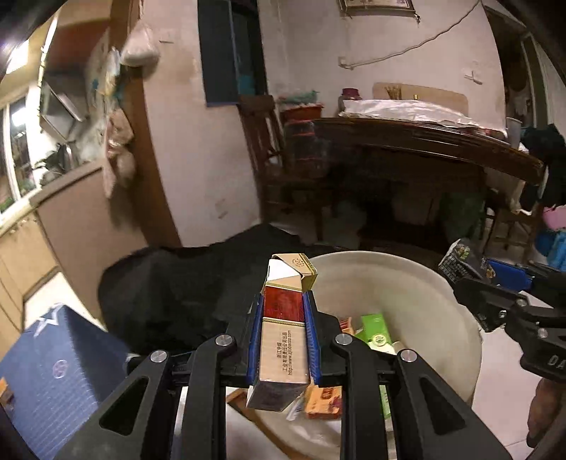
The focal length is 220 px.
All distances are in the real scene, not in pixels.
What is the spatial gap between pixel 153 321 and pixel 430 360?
78.3cm

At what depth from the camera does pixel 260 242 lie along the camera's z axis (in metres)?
1.091

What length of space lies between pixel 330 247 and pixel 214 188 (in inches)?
26.42

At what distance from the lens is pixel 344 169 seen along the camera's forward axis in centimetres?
145.0

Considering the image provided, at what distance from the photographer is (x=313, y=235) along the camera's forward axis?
1403 mm

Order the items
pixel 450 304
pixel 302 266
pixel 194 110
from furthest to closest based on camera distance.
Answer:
pixel 194 110 → pixel 450 304 → pixel 302 266

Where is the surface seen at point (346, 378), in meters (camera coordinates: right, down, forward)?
(0.023, 0.049, 0.063)

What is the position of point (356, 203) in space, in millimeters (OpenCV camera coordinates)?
(541, -271, 1523)

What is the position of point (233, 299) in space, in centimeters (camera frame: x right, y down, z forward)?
(-18.1, 21.9, 76.9)

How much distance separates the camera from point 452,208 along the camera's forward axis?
3.169 feet

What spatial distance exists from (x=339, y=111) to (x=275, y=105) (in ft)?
1.643

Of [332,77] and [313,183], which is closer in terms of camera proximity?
[313,183]

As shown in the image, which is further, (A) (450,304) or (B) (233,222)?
(B) (233,222)

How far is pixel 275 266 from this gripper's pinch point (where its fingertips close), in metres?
0.021

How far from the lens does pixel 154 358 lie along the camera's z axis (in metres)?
0.064

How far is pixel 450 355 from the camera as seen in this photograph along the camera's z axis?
0.555 ft

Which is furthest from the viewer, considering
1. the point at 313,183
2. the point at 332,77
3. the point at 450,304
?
the point at 332,77

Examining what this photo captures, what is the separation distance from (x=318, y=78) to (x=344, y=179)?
88.7 centimetres

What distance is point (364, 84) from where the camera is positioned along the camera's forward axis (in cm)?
125.2

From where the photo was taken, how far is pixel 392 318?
0.939 feet

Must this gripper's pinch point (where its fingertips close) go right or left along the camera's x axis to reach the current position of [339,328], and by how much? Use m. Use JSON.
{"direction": "right", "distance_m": 0.026}

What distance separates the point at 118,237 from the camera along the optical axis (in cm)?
89.1

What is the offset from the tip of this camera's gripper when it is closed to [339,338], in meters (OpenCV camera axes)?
(0.023, 0.004, -0.053)

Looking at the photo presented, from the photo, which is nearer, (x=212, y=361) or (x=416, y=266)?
(x=212, y=361)

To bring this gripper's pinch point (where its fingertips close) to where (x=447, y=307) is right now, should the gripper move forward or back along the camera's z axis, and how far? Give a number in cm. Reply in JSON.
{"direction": "forward", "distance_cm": 6.2}

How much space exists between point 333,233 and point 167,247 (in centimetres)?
98.3

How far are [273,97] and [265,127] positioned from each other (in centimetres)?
40.1
